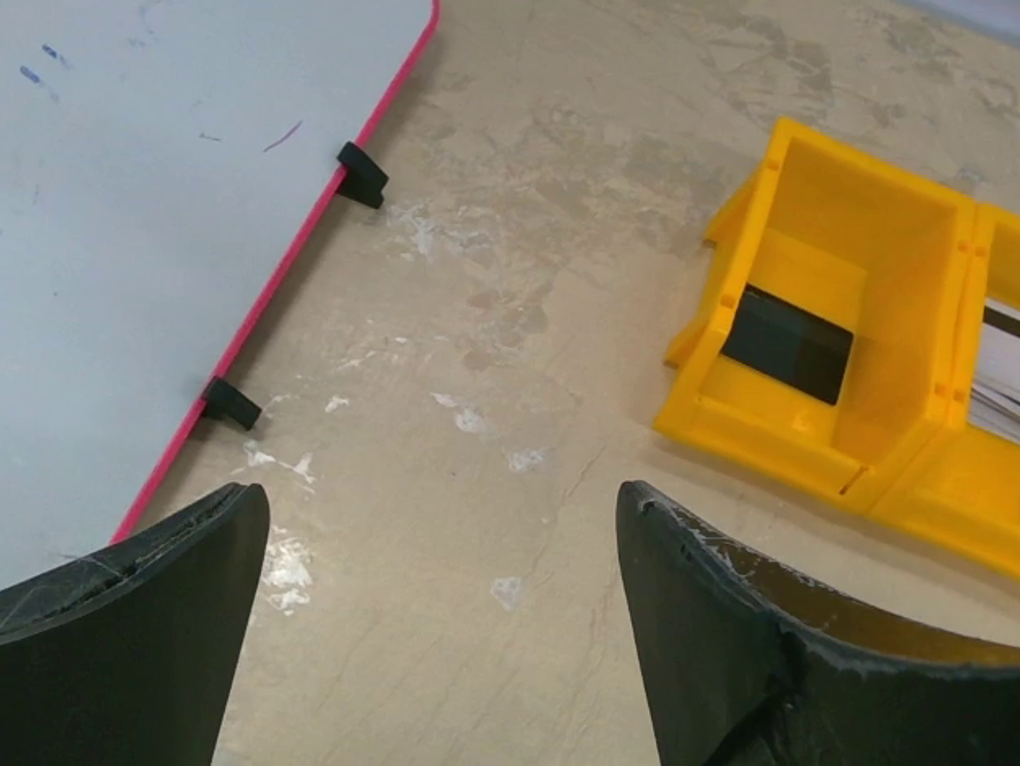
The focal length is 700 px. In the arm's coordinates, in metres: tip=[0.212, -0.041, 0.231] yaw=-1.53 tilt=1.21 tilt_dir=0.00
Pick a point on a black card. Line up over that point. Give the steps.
Black card: pixel (790, 342)
Where the gripper would land: (403, 590)
Gap right in the picture ≈ 0.225 m
Gap up in the picture ≈ 0.146 m
Picture right, in the arm's axes = (cos(yaw), sin(yaw)) = (cos(-1.53), sin(-1.53)) = (0.041, -0.999)
Picture up, in the arm's axes = (-sin(yaw), cos(yaw)) = (0.999, 0.041)
Move = gap right × picture right + gap up × picture up = 0.225 × (0.041, -0.999) + 0.146 × (0.999, 0.041) = (0.155, -0.219) m
Target = tip + move = (0.212, -0.041) + (0.155, -0.219) = (0.367, -0.260) m
Length of the move = √(0.155² + (-0.219)²) = 0.268 m
Lined up before moving (within 0.02 m)? 0.268 ≥ 0.02, so no
